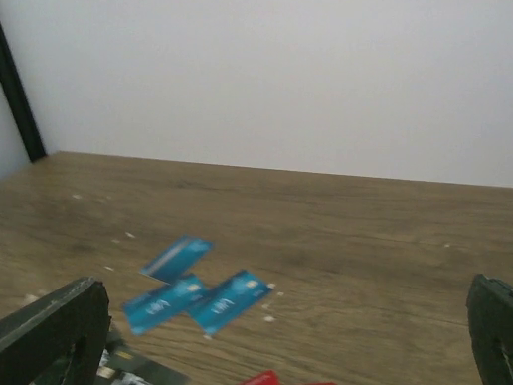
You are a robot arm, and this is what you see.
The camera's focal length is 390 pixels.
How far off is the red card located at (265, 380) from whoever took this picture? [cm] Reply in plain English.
In this image, the depth of the red card located at (265, 380) is roughly 33.2 cm.

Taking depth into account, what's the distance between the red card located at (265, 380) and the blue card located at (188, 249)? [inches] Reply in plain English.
Between the red card located at (265, 380) and the blue card located at (188, 249), the distance is 8.7 in.

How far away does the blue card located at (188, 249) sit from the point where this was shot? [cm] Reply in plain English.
Seen from the camera, the blue card located at (188, 249) lies at a depth of 51.0 cm.

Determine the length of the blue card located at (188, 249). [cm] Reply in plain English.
Based on the photo, the length of the blue card located at (188, 249) is estimated at 8.0 cm.

